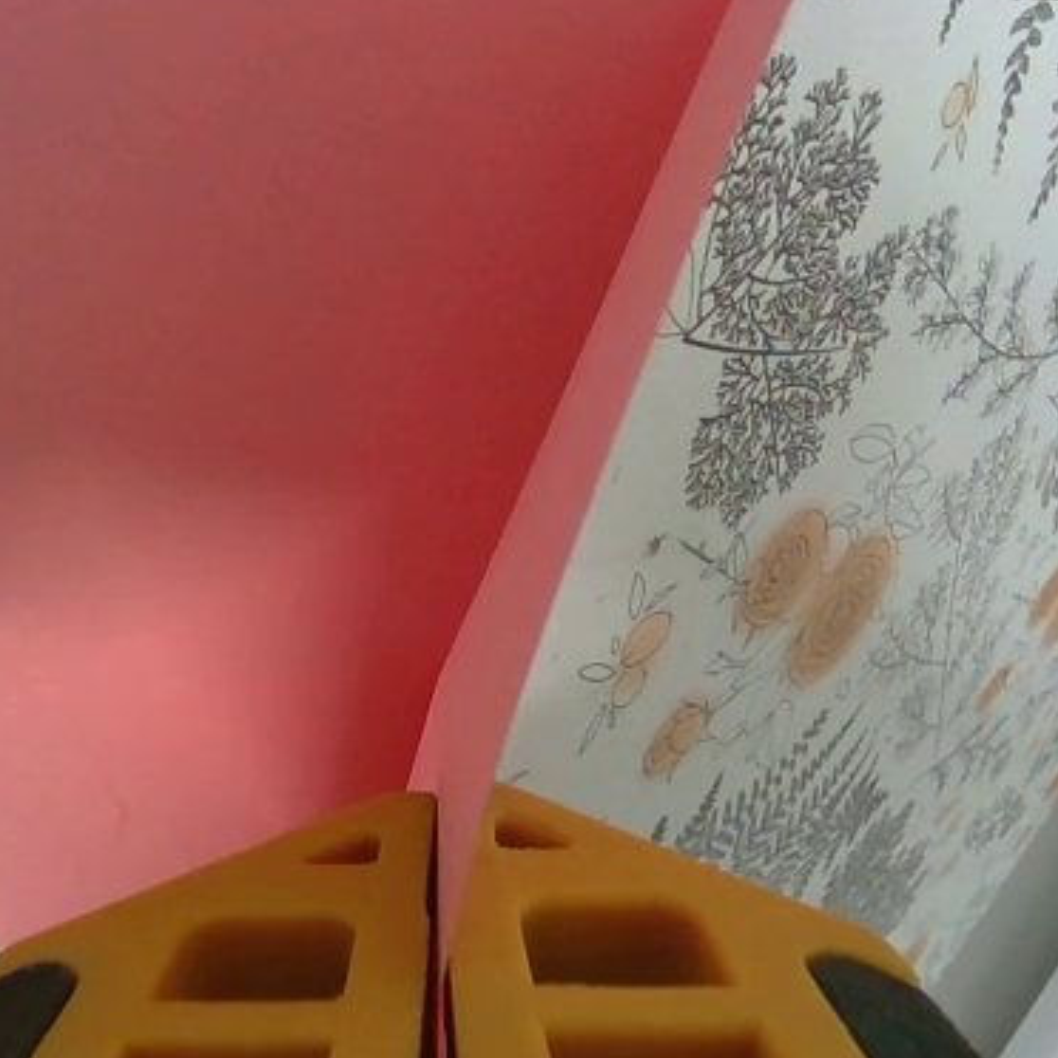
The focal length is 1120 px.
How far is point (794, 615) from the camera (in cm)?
23.3
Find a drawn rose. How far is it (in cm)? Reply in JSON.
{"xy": [846, 604], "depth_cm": 25.2}
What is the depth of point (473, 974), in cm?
6.2
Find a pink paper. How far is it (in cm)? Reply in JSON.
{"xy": [285, 52], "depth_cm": 9.7}
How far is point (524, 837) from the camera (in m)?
0.081
